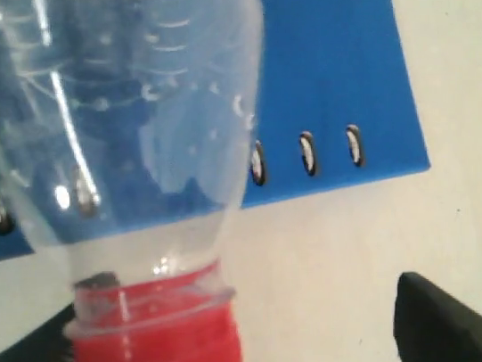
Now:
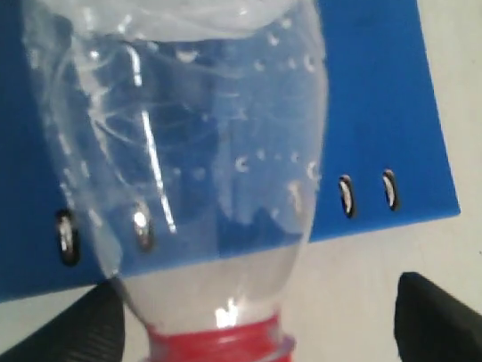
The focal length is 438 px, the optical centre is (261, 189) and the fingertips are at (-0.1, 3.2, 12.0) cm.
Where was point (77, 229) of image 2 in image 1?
[7, 197]
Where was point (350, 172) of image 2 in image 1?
[311, 128]
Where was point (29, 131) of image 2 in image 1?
out of view
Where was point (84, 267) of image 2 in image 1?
[16, 235]
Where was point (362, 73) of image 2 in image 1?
[319, 24]
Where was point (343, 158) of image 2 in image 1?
[301, 114]
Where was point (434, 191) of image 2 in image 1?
[402, 145]
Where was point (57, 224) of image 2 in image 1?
out of view
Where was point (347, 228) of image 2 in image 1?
[310, 187]
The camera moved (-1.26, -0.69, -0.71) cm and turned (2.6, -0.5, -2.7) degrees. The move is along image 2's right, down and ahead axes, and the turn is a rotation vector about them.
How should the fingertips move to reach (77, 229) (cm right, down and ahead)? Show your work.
Match in image 1: (7, 197)
Lens distortion: small
With the camera's turn undone = (7, 197) rotated by (-2.6, 0.5, 2.7) degrees = (11, 205)
Shift in x = 11 - 77 = -66 px
Pixels from centre = 11 - 261 = -250 px
Depth = (focal length * move right - pixels from centre * move ahead) / shift = (438 * (-1.26) - (-250) * (-0.71)) / (-66) = (-551.88 - 177.5) / (-66) = -729.38 / (-66) = 11.1 cm
Right of the camera = (x - centre x) * depth / focal length = (77 - 261) * 11.1 / 438 = -4.7 cm
Down from the camera = (y - centre y) * depth / focal length = (229 - 189) * 11.1 / 438 = 1.0 cm
From the fingertips = (right, down, depth) - fingertips = (-4.7, 1.0, 11.1) - (-0.1, 3.2, 12.0) = (-4.6, -2.2, -0.9) cm
If I closed now, would that point be between the fingertips? no
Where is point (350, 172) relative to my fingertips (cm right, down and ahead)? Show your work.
Match in image 1: (311, 128)
Lens distortion: small
With the camera's turn undone = (311, 128) rotated by (-2.6, 0.5, 2.7) degrees = (317, 151)
Shift in x = 317 - 350 = -33 px
Pixels from centre = 317 - 261 = 56 px
Depth = (focal length * move right - pixels from centre * move ahead) / shift = (438 * (-1.26) - 56 * (-0.71)) / (-33) = (-551.88 - (-39.76)) / (-33) = -512.12 / (-33) = 15.5 cm
Right of the camera = (x - centre x) * depth / focal length = (350 - 261) * 15.5 / 438 = 3.1 cm
Down from the camera = (y - centre y) * depth / focal length = (172 - 189) * 15.5 / 438 = -0.6 cm
From the fingertips = (right, down, depth) - fingertips = (3.1, -0.6, 15.5) - (-0.1, 3.2, 12.0) = (3.2, -3.8, 3.5) cm
If I closed now, would that point be between the fingertips? no
